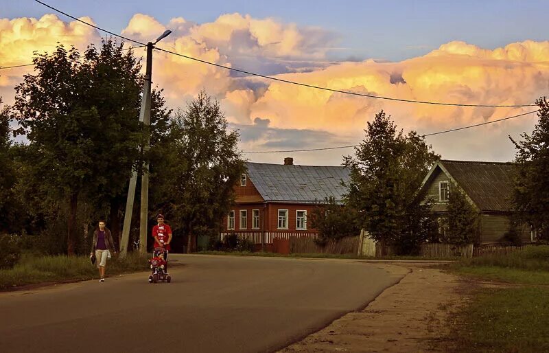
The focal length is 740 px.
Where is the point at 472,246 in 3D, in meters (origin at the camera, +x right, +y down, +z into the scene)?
(11.81, 4.16, 44.09)

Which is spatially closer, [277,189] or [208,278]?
[208,278]

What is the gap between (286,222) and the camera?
67.4 metres

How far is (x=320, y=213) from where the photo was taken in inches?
2092

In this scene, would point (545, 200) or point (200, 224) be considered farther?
point (200, 224)

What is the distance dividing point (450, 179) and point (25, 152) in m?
33.4

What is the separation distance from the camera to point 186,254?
51.2m

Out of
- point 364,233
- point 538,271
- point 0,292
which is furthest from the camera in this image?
point 364,233

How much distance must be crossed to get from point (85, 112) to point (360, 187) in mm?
21859

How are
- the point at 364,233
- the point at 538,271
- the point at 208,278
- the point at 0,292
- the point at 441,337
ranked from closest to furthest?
1. the point at 441,337
2. the point at 0,292
3. the point at 208,278
4. the point at 538,271
5. the point at 364,233

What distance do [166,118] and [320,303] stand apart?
68.5 ft

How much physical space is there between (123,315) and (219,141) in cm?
4608

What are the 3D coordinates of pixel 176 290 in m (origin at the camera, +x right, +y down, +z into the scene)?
(-2.31, 2.70, 17.45)

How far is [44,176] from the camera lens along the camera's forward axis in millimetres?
25656

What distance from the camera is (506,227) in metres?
51.9

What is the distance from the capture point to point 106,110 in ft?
87.2

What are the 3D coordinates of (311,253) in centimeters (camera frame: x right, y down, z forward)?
(252, 519, 4972)

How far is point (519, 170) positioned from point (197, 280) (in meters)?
20.8

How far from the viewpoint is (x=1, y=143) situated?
35.9m

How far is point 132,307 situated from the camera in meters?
13.6

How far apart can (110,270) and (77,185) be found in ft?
11.1

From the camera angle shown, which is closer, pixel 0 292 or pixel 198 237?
pixel 0 292

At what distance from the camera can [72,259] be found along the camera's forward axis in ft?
76.7
